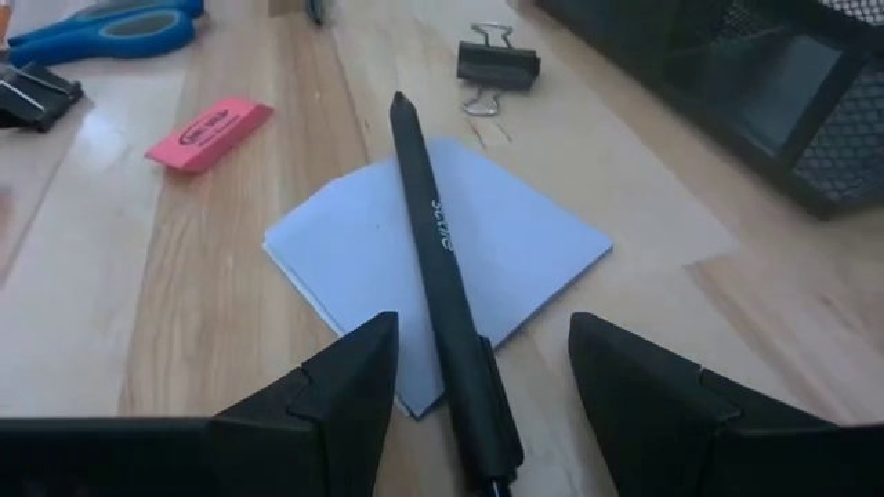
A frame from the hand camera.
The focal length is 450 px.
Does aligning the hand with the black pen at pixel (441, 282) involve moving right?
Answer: No.
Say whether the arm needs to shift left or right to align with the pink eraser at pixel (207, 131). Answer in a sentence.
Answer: In the photo, the pink eraser at pixel (207, 131) is found to the left of the gripper.
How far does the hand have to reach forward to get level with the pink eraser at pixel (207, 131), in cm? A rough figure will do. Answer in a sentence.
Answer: To be level with the pink eraser at pixel (207, 131), the gripper must still advance 9 centimetres.
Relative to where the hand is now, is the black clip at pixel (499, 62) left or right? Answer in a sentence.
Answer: To grasp the black clip at pixel (499, 62), the jaws have to slide right.
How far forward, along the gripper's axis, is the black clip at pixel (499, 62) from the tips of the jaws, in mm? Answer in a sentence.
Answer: The remaining forward travel before the fingers are even with the black clip at pixel (499, 62) is 107 millimetres.
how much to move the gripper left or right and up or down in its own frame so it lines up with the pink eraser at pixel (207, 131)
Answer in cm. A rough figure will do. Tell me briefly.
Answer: Move the gripper 10 centimetres left and 4 centimetres up.
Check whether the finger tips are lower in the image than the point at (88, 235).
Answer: Yes.
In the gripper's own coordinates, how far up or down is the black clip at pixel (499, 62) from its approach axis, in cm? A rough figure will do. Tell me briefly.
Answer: It's 6 centimetres up.
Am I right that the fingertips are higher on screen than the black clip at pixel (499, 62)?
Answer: No.
